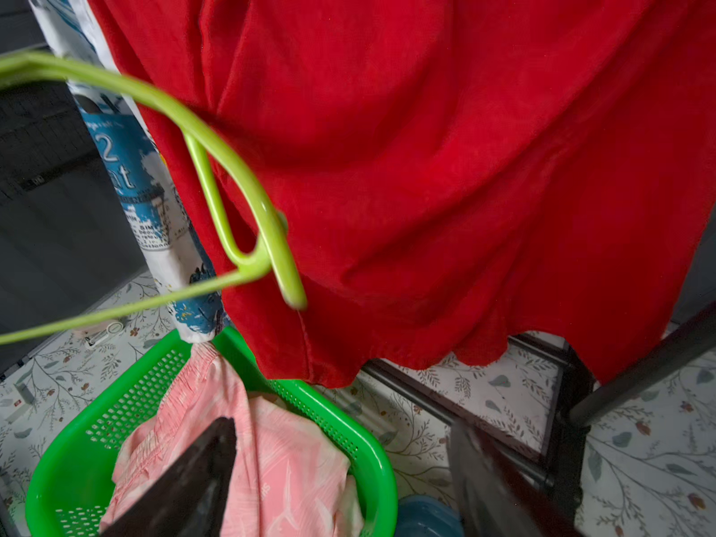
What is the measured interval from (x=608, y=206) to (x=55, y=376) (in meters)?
0.815

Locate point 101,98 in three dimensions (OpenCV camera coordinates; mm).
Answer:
(-187, -115, 207)

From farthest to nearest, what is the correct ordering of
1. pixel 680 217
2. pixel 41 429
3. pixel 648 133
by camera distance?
pixel 41 429 → pixel 680 217 → pixel 648 133

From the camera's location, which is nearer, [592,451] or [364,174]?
[364,174]

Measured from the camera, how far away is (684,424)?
0.420 meters

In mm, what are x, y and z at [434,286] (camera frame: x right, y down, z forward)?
(71, 16, 289)

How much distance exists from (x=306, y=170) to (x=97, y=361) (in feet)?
1.883

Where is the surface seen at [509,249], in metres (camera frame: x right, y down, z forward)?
(0.142, -0.017, 0.290)

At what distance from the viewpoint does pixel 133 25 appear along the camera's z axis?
0.488 feet

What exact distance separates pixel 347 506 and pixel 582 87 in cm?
41.6

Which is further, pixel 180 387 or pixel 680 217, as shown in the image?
pixel 180 387

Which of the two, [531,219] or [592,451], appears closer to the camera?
[531,219]

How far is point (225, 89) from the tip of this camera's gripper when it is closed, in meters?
0.161

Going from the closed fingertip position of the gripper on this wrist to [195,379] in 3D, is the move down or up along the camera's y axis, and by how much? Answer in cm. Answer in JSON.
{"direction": "down", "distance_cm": 7.9}

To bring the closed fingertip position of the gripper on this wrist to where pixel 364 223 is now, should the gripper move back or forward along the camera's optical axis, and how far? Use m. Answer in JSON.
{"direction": "forward", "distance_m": 0.125}

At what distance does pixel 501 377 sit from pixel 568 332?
0.122 metres

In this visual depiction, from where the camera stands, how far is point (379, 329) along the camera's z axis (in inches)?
15.16

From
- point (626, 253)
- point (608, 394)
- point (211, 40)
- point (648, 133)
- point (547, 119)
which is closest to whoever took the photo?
point (211, 40)

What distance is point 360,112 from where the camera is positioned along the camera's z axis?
17.6 centimetres

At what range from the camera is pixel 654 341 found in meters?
0.307

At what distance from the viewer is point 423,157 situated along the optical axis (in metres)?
0.213

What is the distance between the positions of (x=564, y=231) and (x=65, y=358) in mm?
787

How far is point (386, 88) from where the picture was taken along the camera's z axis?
17.1 centimetres

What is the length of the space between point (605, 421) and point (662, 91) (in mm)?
393

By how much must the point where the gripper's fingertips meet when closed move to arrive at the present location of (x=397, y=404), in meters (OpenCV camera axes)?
(0.061, 0.138, 0.355)

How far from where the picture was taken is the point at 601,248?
30.2 centimetres

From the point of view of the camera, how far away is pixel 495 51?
186 millimetres
